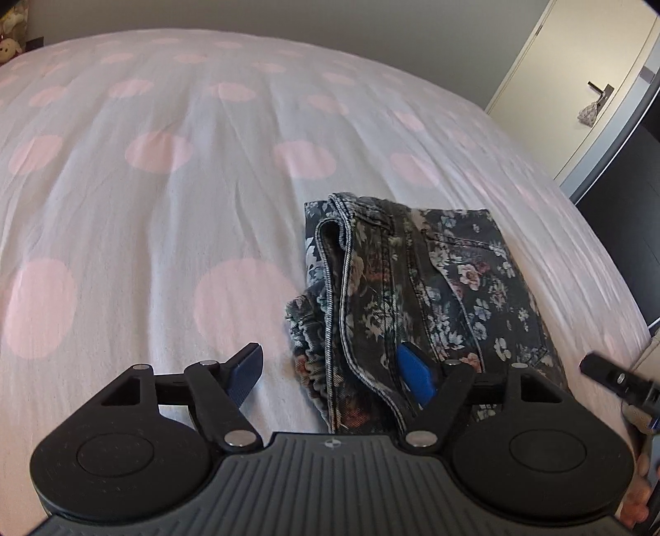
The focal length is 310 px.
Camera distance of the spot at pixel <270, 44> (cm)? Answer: 58.1
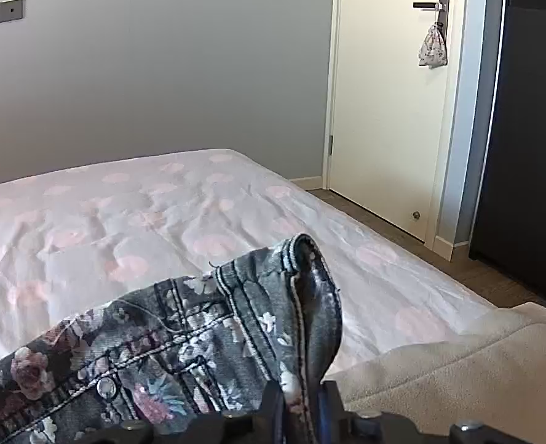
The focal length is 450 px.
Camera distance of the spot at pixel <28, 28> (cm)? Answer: 152.7
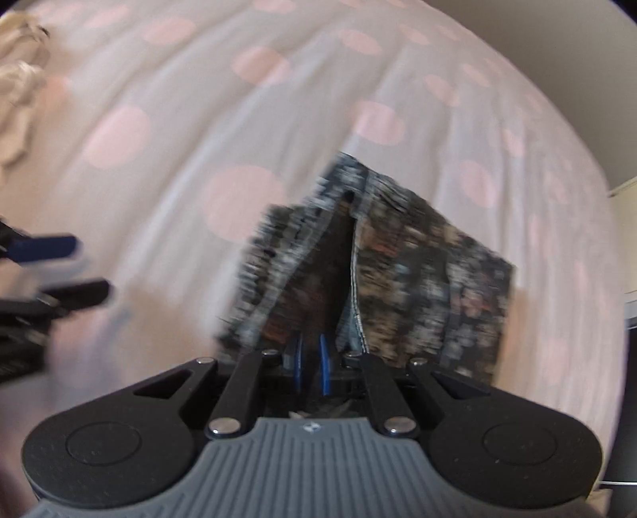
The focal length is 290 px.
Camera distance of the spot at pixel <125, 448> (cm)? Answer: 4.4
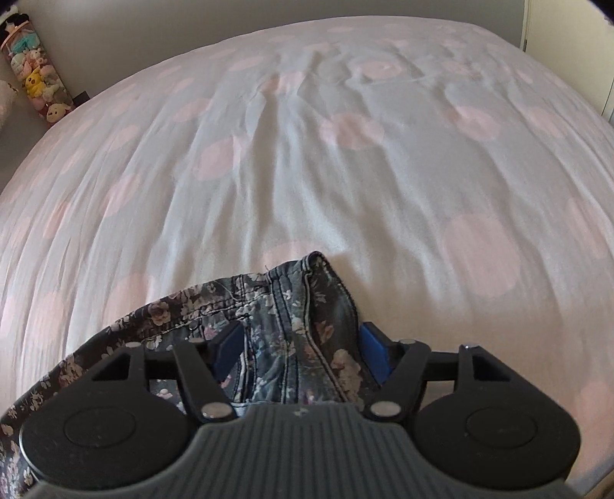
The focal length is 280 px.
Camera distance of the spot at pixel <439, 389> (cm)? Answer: 13.1
